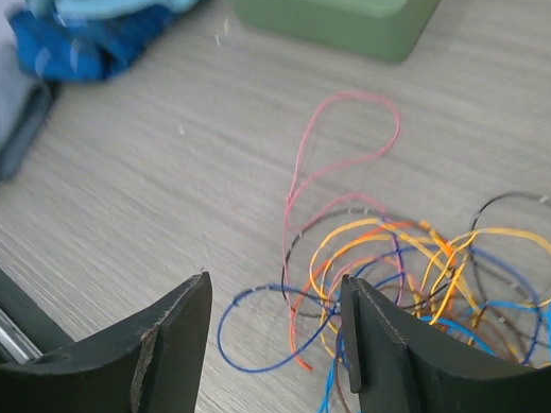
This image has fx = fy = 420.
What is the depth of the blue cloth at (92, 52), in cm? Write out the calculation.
True span ≈ 5.8 cm
Edge pixels: (92, 21), (93, 80)
Apparent span = √((93 − 92)² + (80 − 21)²) = 59 px
Distance from the camera = focal length × true span ÷ apparent span = 420 × 5.8 ÷ 59 = 41.3 cm
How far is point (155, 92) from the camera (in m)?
0.424
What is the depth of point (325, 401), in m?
0.286
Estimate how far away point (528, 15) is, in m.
0.317
